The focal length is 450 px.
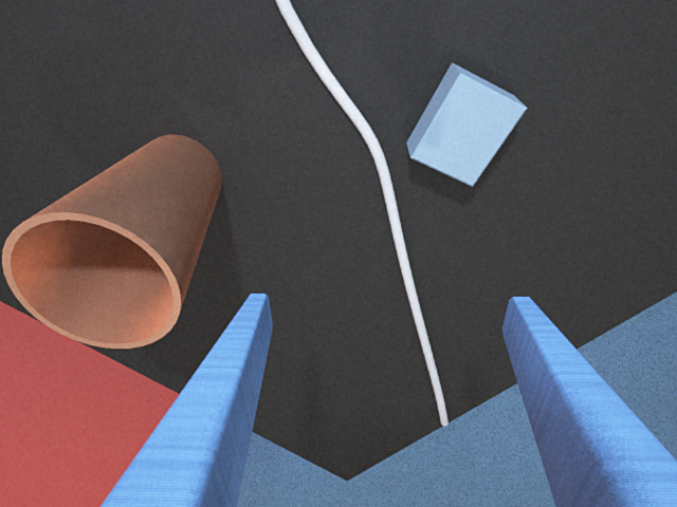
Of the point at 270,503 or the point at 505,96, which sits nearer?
the point at 505,96

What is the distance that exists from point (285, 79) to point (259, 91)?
0.01m

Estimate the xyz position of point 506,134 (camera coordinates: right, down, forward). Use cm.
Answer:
(8.2, -5.8, 22.2)

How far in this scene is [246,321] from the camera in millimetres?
142

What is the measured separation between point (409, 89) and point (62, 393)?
566 millimetres

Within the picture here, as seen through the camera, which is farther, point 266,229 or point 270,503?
point 270,503

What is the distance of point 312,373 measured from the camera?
35.9 centimetres

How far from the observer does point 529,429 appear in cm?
190.1

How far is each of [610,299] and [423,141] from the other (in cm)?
18.7

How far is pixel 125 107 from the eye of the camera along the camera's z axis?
0.803 feet

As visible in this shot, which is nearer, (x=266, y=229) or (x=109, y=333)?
(x=109, y=333)

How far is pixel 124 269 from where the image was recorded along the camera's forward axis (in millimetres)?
226

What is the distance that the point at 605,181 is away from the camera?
259 millimetres

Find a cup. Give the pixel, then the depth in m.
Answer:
(105,265), 0.221 m

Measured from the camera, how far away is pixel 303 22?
219 millimetres

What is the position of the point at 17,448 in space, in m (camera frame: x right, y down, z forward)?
(-0.351, 0.213, 0.498)

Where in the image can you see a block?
[463,125]

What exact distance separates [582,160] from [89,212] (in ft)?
0.80

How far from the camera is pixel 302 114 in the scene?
24.4cm
